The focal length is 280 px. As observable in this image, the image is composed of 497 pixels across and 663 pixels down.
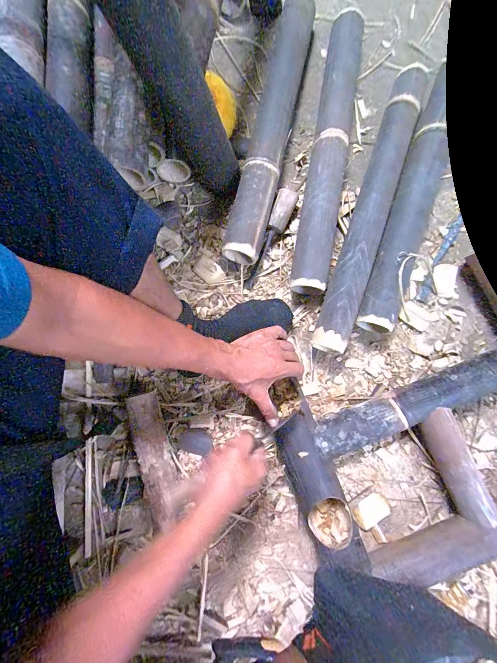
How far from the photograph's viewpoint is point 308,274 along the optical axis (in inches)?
21.06

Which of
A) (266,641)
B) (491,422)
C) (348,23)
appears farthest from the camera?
(348,23)

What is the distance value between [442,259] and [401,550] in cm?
53.3

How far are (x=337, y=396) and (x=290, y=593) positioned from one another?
1.160 ft

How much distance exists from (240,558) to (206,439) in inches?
8.54

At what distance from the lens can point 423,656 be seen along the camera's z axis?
1.204ft

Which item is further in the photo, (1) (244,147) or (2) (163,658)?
(1) (244,147)

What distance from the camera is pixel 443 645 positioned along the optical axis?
374 mm

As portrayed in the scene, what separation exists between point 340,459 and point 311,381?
154 millimetres

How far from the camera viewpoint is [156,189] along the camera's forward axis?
60.3 centimetres

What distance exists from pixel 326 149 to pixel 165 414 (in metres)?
0.588

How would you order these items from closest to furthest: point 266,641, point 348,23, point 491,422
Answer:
point 266,641 → point 491,422 → point 348,23

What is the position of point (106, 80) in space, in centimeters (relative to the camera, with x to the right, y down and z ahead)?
(-23.9, -42.2, 47.9)

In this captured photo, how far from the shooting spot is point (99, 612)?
0.915ft

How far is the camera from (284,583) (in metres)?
0.508

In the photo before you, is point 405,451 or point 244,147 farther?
point 244,147

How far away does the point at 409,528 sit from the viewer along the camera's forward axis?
0.514 meters

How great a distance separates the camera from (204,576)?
0.510 metres

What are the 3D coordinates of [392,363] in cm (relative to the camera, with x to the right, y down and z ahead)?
(27.7, 6.2, 54.7)

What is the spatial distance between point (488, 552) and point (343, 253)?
521mm

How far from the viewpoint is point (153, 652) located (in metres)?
0.482

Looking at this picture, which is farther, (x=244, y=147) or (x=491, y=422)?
(x=244, y=147)

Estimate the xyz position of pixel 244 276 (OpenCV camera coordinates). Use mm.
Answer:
(-8, -110, 576)
